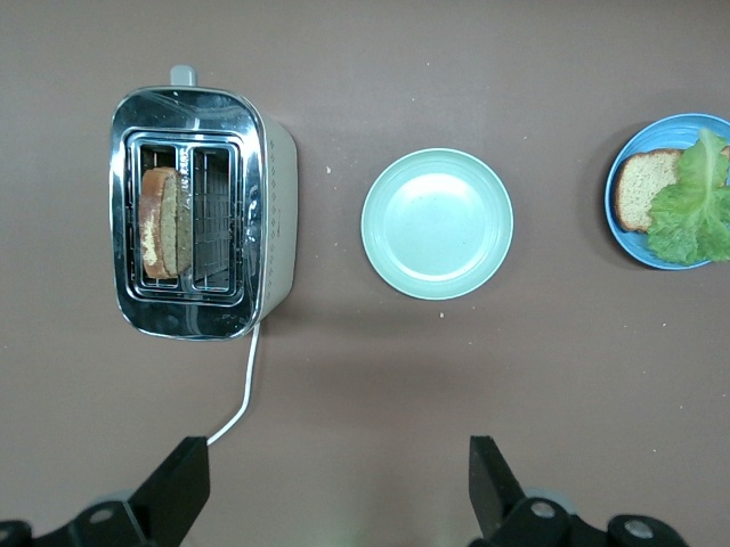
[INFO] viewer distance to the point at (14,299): 25.2in.
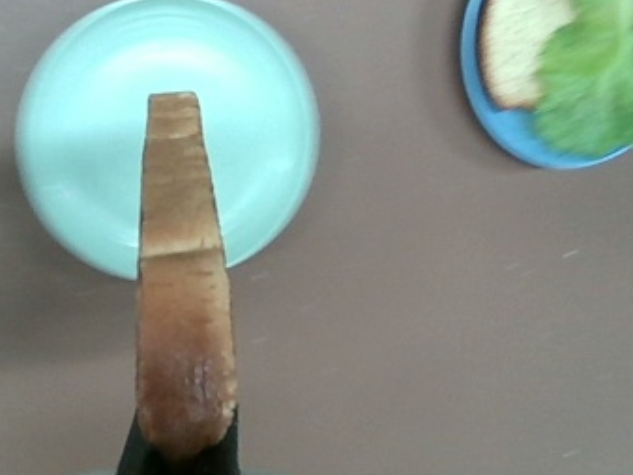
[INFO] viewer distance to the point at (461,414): 25.8in.
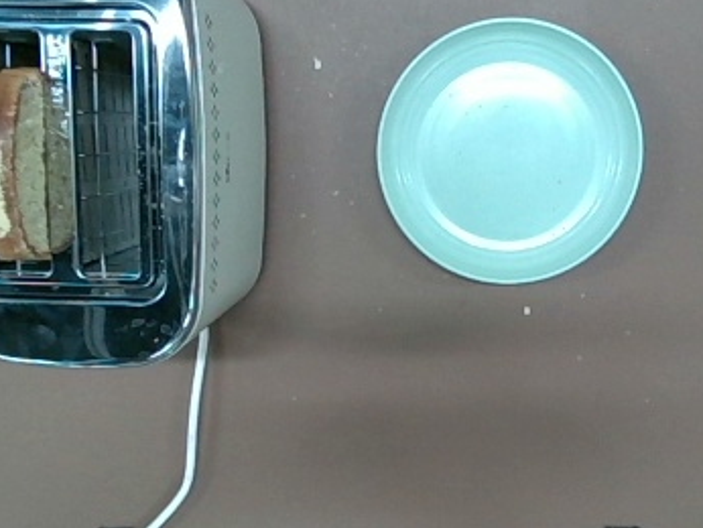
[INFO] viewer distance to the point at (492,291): 24.6in.
